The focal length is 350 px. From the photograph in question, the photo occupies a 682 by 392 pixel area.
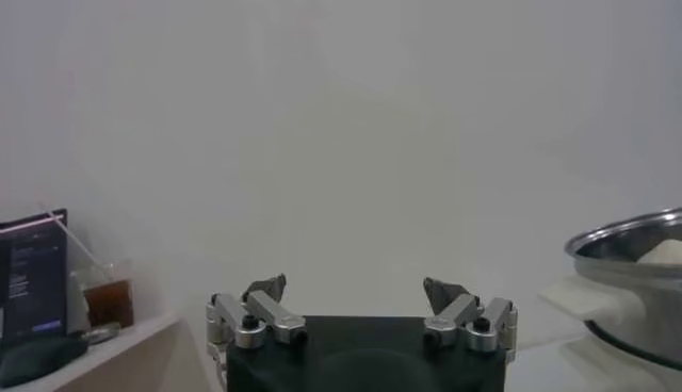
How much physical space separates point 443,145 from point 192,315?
1.856 feet

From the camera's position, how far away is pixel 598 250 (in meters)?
0.380

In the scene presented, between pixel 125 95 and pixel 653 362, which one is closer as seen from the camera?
pixel 653 362

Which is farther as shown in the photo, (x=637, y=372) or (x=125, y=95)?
(x=125, y=95)

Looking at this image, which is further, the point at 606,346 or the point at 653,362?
the point at 606,346

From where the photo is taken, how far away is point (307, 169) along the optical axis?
0.634 m

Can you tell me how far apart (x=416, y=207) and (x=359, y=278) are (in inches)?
6.42

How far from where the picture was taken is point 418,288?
0.626 m

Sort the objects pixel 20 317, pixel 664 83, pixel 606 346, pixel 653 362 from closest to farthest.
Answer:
pixel 653 362, pixel 606 346, pixel 664 83, pixel 20 317

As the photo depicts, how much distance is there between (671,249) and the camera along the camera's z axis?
0.351m

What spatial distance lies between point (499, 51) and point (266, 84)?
1.338ft

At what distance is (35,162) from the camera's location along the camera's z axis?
68.5 cm

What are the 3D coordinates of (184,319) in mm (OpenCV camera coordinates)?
(-302, 226, 675)

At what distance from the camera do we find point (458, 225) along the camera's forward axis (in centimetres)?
61.6

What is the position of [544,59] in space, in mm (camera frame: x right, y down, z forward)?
(345, -242, 592)

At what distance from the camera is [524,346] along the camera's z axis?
61.1cm

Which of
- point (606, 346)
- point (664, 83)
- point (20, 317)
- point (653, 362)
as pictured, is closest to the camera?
point (653, 362)

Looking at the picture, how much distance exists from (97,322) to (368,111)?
0.599 m

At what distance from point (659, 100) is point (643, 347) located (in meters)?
0.540

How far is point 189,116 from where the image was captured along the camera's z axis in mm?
650

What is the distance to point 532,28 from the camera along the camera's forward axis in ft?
1.939

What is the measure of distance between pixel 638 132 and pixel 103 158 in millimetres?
977

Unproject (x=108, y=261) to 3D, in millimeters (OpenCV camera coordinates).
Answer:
(-456, 117, 683)
